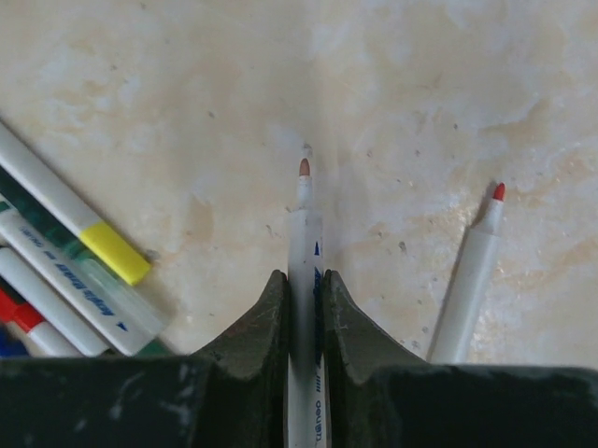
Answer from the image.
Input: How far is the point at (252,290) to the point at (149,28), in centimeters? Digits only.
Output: 12.1
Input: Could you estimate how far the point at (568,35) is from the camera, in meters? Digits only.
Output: 0.149
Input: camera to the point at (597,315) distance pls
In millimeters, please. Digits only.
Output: 156
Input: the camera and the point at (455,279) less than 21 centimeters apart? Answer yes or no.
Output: Yes.
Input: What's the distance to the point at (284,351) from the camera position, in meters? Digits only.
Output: 0.093
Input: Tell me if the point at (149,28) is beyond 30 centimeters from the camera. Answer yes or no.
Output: No.
